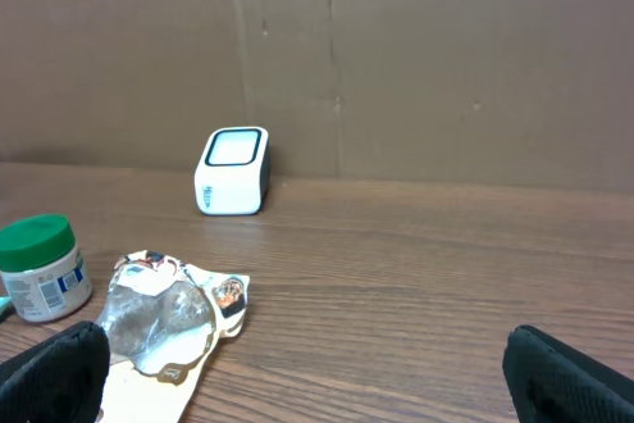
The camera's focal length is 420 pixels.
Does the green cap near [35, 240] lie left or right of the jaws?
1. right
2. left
2
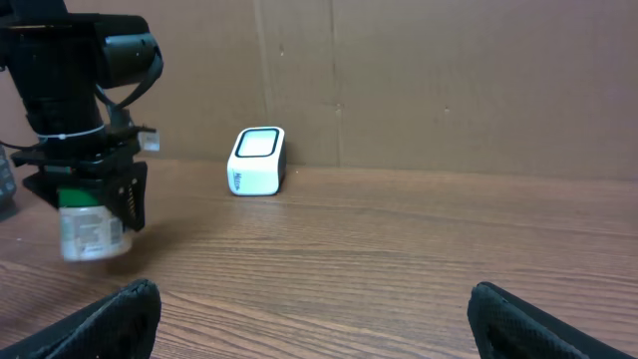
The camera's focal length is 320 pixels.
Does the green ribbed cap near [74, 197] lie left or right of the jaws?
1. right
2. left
2
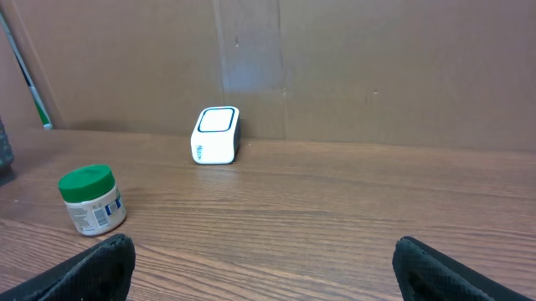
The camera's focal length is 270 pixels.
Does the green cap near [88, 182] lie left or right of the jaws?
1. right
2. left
2
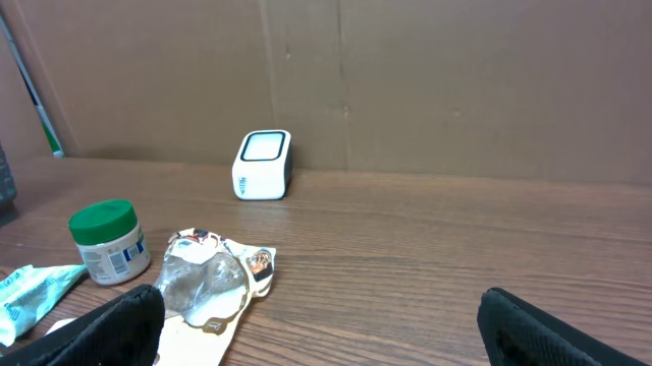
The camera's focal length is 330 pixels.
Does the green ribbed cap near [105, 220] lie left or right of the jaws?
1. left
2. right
1
